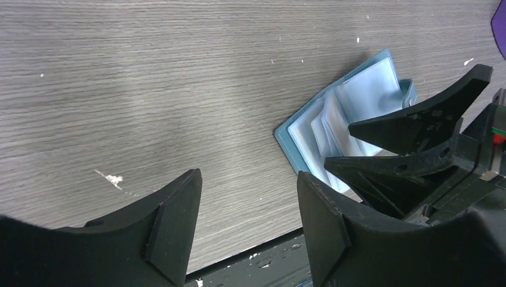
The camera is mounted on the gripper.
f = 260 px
If the photo were rotated a quarter turn counterclockwise, would the blue cover at (406,84) end up nearer the bottom or top? Answer: Top
To slide the blue cover at (406,84) away from the centre of the photo, which side of it should you push on, left or right? Answer: Left
